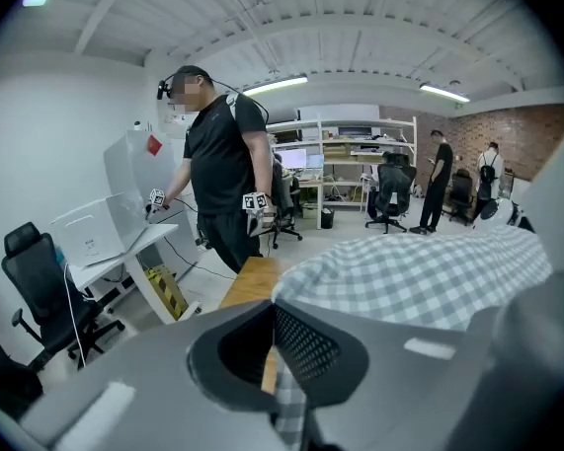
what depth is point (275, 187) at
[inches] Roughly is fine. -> 65 inches.
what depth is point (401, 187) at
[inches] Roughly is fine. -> 65 inches.
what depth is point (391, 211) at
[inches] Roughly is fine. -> 70 inches.
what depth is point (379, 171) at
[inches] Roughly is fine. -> 70 inches.
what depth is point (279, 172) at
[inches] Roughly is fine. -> 62 inches.
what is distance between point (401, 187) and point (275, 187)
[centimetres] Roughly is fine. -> 163 centimetres.
